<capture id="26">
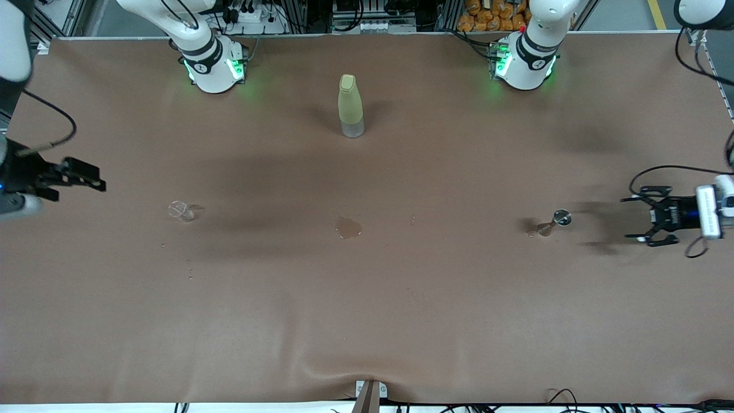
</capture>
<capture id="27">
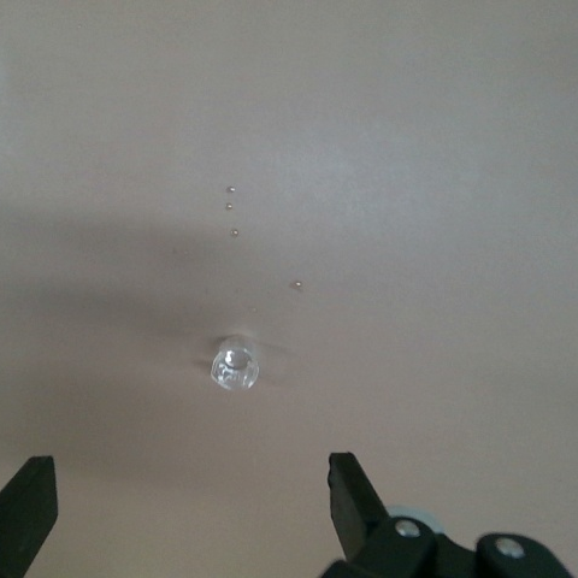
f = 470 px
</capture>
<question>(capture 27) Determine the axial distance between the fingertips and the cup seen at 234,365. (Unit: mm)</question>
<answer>402 millimeters</answer>
